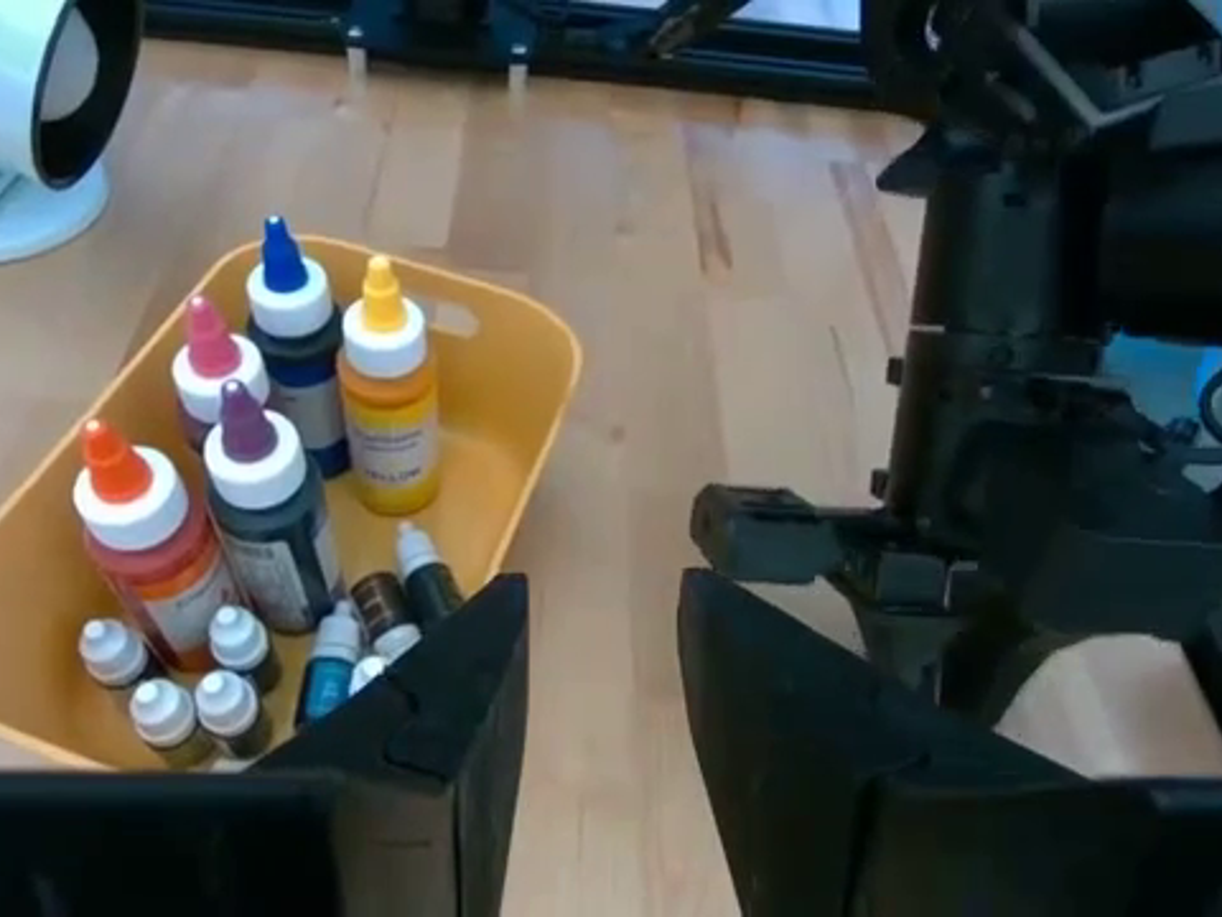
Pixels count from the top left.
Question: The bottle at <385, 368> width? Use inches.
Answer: approx. 1.3 inches

